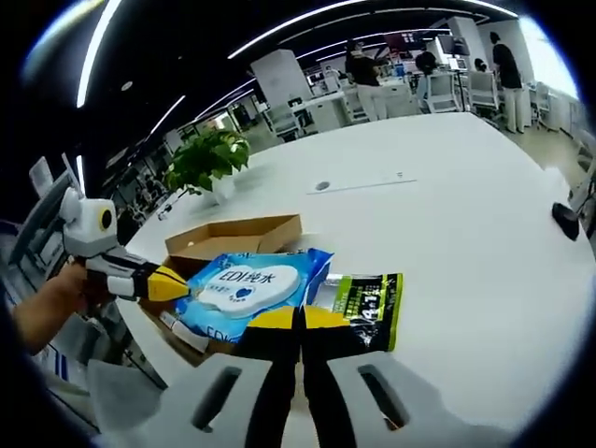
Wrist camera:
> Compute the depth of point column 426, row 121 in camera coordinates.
632 millimetres
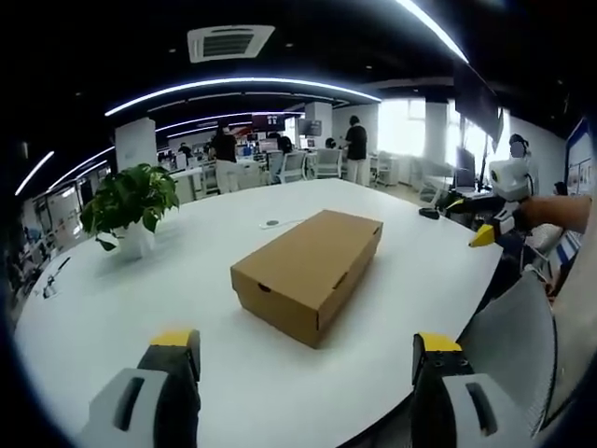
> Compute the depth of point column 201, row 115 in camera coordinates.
4383 millimetres
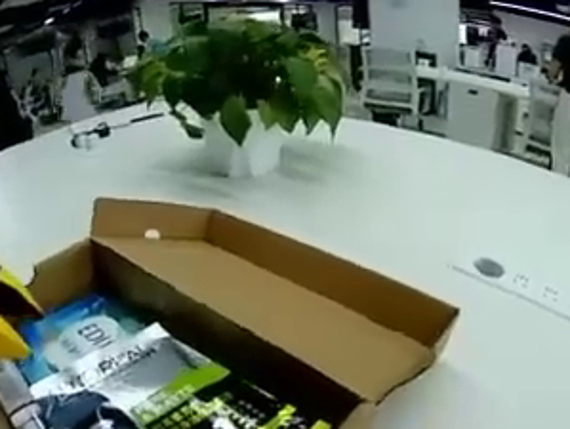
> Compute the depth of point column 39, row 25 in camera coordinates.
4964 millimetres
